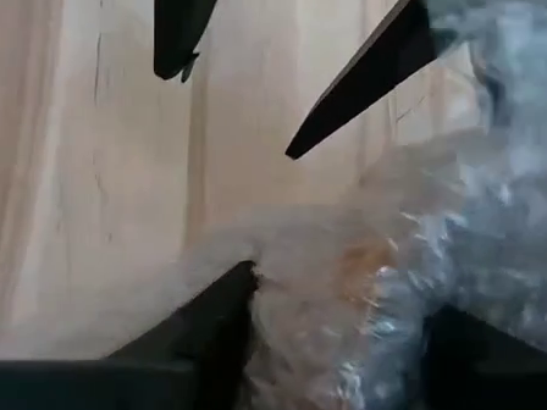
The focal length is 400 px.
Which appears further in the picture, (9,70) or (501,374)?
(9,70)

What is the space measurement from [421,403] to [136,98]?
0.110 meters

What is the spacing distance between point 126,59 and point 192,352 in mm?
98

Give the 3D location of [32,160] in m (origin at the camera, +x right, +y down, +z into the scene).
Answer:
(-0.066, -0.012, 0.108)

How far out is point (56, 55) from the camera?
116 mm

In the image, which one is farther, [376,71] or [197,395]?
[376,71]

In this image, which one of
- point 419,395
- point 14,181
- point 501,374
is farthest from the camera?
point 14,181

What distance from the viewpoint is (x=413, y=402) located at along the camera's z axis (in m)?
0.073

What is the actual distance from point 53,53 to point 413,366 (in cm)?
12.5

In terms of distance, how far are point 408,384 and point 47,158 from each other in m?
0.106

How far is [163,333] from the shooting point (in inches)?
2.56

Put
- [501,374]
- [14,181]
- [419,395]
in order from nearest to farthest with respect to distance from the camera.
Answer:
[501,374]
[419,395]
[14,181]

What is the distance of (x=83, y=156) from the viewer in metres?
0.112

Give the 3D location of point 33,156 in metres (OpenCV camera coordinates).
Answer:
(-0.066, -0.013, 0.108)

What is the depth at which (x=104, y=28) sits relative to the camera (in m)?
0.122

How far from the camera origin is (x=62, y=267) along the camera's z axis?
10.6 cm

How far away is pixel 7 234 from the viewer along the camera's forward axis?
0.103 m

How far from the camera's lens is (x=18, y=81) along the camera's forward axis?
0.112 metres

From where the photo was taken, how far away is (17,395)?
34 millimetres

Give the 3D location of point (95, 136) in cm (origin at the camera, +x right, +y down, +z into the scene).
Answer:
(-5.1, -2.0, 11.4)

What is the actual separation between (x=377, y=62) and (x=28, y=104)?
98 millimetres

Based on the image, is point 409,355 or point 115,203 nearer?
point 409,355

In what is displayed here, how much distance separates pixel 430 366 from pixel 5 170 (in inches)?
4.44
